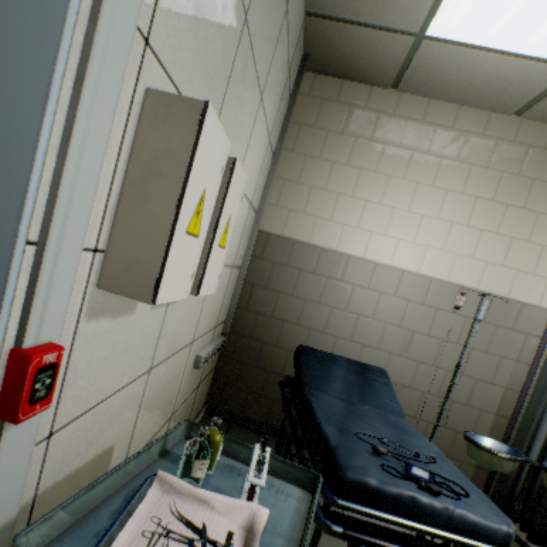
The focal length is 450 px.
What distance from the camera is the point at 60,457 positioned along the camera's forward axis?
45.6 inches

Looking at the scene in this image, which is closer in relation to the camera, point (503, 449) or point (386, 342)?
point (503, 449)

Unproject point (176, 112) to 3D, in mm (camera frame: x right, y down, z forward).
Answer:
(-240, -381, 1106)

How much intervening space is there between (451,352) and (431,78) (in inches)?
89.0

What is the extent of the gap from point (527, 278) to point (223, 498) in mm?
3801

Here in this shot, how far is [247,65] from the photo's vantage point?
6.95 ft

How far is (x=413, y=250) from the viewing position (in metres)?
4.24

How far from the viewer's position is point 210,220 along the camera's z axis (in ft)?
4.82

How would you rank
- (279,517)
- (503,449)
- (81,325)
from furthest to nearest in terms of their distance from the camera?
(503,449)
(279,517)
(81,325)

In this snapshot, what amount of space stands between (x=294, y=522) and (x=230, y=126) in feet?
5.37

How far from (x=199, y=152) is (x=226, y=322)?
2.95 meters

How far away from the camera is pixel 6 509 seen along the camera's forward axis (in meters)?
0.89

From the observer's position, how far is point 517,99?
12.9 ft

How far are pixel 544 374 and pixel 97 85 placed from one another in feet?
13.2

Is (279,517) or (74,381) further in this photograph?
(279,517)

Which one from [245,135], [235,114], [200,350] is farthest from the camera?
[200,350]

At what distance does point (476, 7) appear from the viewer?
9.72 feet

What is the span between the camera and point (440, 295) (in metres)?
4.23

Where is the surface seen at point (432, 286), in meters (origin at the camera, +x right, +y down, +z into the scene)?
(1.37, 0.14, 4.23)

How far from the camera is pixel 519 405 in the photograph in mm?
3954

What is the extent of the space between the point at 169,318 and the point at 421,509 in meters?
1.29

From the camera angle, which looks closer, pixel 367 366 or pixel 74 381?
pixel 74 381

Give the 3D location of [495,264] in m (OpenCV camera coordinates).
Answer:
(1.86, -0.05, 4.22)
